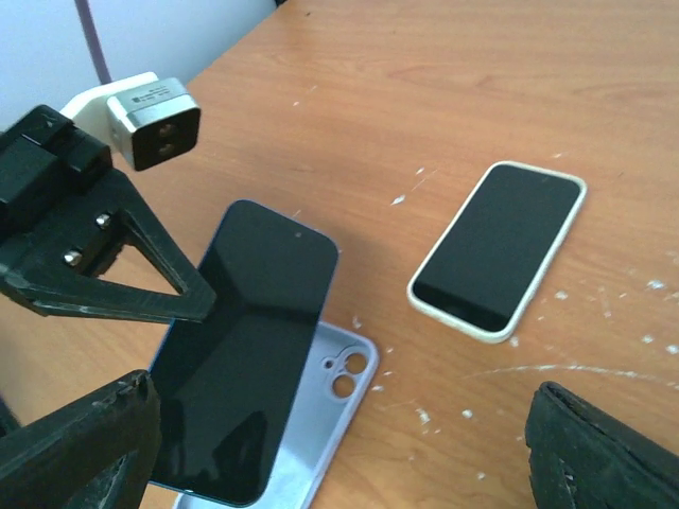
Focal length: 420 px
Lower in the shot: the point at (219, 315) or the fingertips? the fingertips
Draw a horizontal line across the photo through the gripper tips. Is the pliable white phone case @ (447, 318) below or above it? above
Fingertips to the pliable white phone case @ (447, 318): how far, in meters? roughly 0.192 m
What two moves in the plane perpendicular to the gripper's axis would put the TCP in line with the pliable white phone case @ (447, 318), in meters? right 0.068 m, then down 0.092 m
